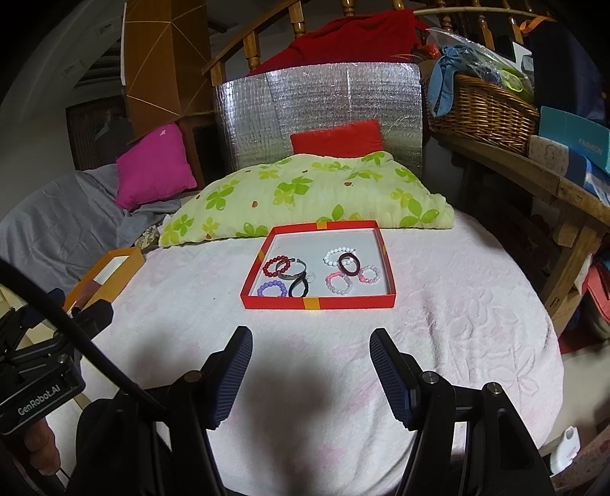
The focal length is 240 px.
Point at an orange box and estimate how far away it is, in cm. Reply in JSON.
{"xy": [386, 300], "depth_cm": 36.3}
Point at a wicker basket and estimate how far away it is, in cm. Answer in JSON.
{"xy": [479, 118], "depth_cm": 45.4}
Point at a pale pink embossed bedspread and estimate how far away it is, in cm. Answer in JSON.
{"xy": [312, 424], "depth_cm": 24.1}
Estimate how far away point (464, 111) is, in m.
0.478
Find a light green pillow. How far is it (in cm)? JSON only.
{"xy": [299, 188], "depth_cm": 60.8}
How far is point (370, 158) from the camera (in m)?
0.768
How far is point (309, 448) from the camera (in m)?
0.216
